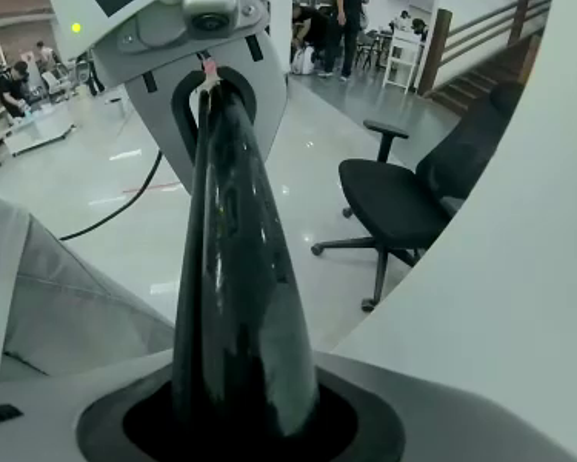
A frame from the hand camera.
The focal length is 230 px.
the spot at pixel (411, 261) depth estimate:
117 centimeters
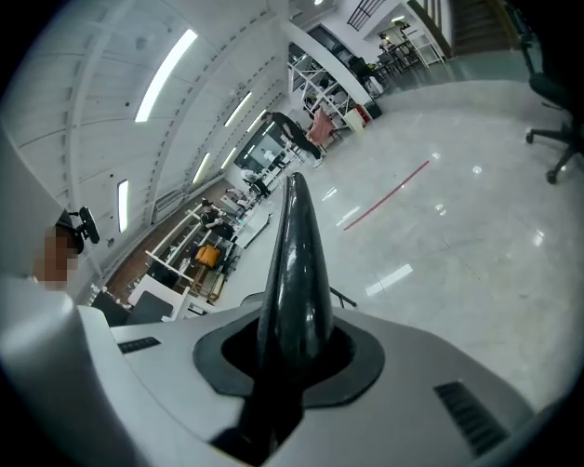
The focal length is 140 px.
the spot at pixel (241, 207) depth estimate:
513 centimeters
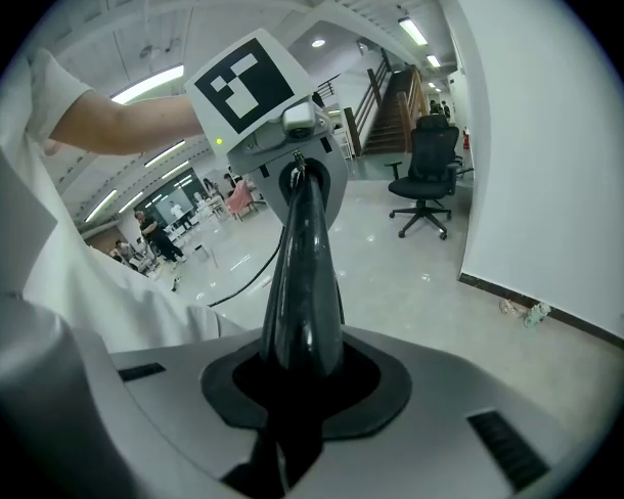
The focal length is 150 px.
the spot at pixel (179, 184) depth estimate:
391 centimeters
